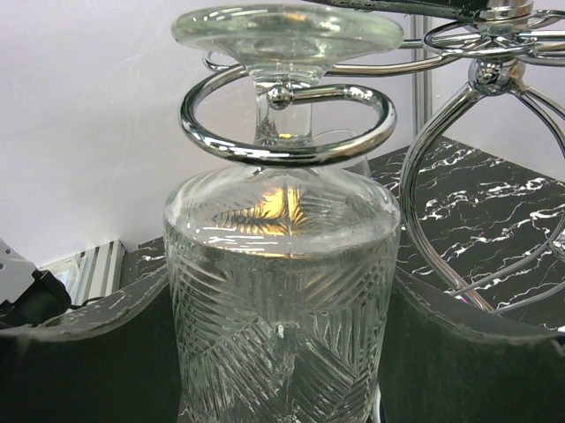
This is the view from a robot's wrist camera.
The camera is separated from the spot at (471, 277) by 439 millimeters.
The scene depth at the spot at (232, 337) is 87 millimeters.
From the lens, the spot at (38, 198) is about 631 millimeters away.
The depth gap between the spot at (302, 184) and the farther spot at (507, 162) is 552 millimeters.
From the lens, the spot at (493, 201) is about 555 millimeters away.
